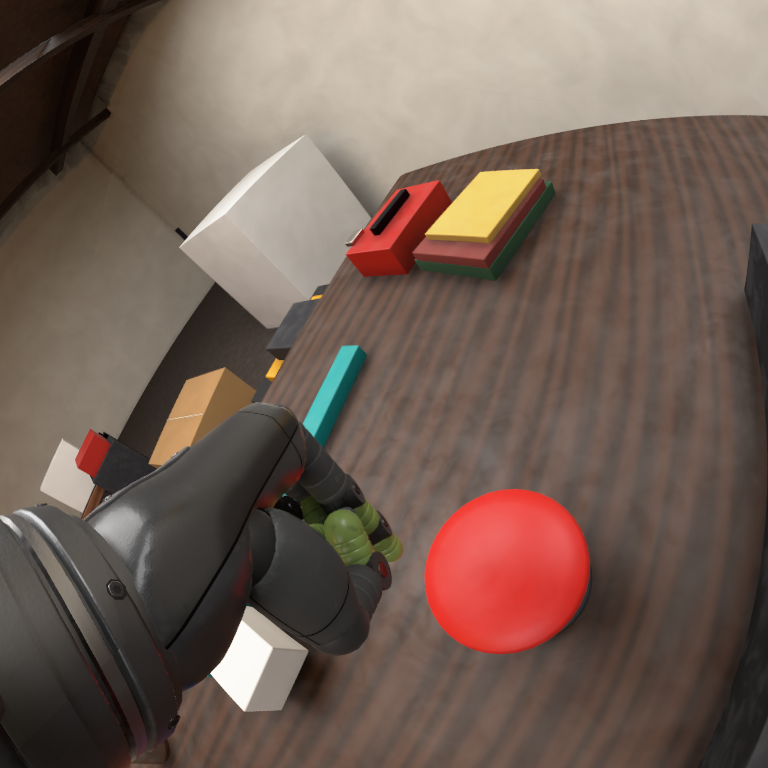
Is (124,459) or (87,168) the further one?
(87,168)

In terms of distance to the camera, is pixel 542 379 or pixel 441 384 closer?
pixel 542 379

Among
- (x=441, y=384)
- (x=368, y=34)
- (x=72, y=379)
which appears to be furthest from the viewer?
(x=72, y=379)

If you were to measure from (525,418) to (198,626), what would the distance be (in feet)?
1.146

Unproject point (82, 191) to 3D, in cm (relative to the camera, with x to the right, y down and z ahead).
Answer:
(-347.1, -221.6, 302.7)

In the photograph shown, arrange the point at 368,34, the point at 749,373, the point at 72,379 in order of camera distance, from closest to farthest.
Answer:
the point at 749,373 < the point at 368,34 < the point at 72,379

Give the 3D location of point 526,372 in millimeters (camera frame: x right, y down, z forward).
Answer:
(152, -12, 387)

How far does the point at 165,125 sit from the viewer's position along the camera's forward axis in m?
2.503

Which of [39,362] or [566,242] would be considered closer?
[566,242]

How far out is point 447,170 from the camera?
783mm

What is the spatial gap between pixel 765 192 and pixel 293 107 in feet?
8.952

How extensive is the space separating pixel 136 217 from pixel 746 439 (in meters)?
5.160

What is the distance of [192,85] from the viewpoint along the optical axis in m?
2.068

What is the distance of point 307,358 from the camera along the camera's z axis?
2.089ft

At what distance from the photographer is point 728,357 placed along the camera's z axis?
0.846 ft

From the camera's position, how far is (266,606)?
86 millimetres

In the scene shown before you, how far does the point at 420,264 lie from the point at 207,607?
0.579 meters

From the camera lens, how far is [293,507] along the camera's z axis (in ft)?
0.578

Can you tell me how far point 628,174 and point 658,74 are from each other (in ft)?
5.429

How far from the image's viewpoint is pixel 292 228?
2027 mm

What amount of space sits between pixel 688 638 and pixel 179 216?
4.911 m

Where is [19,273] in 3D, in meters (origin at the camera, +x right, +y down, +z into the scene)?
(-3.875, -1.175, 2.614)

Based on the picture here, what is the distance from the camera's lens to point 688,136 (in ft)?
1.389
